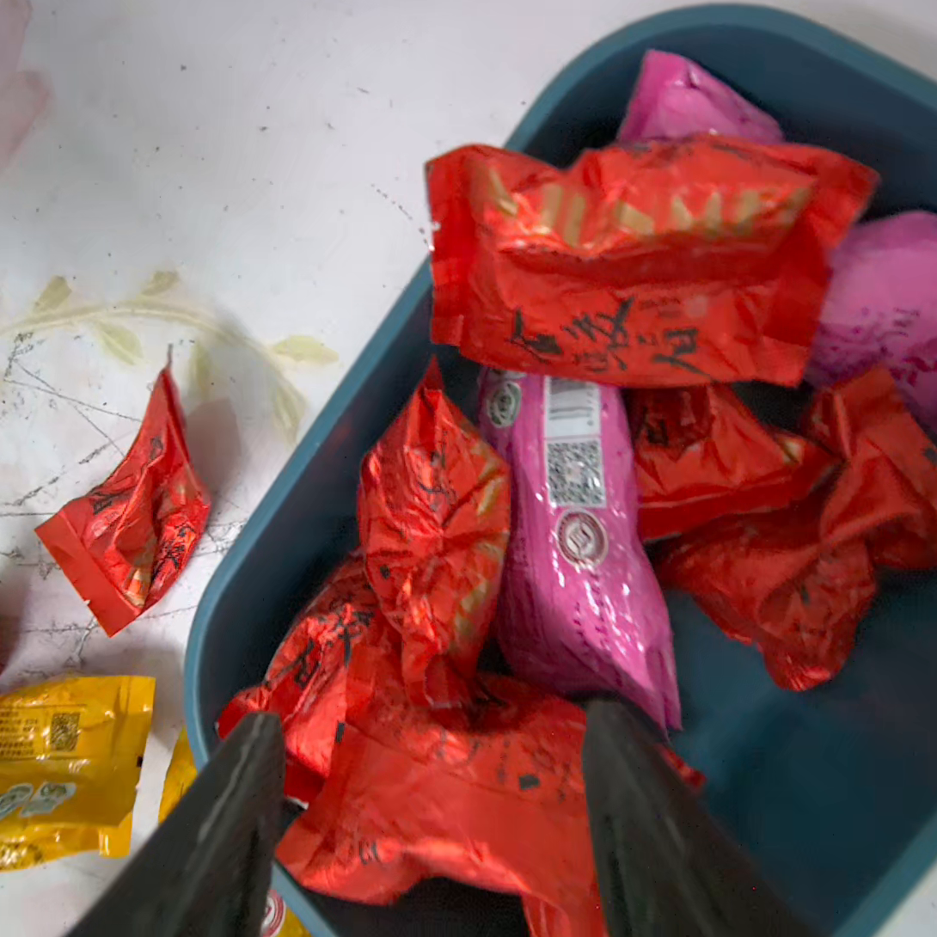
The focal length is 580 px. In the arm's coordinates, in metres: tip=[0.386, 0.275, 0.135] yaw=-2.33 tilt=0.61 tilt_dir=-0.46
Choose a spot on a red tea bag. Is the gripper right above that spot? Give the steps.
Red tea bag: at (449, 801)
Going straight down, the gripper lands at: (467, 663)
Offset right in the image ~ -0.003 m
Offset up in the image ~ -0.026 m
Image right, in the arm's axes = (cos(yaw), sin(yaw)) = (cos(-2.33), sin(-2.33)) = (-0.688, -0.725)
Image up, in the arm's axes = (-sin(yaw), cos(yaw)) = (0.725, -0.688)
Move = offset right * image right + offset up * image up = -0.003 * (-0.688, -0.725) + (-0.026) * (0.725, -0.688) = (-0.017, 0.020) m
Target = tip + move = (0.386, 0.275) + (-0.017, 0.020) = (0.369, 0.295) m
Distance to move = sqrt((-0.017)**2 + 0.020**2) = 0.026 m
Lined up (within 0.02 m)? 0.026 >= 0.02, so no
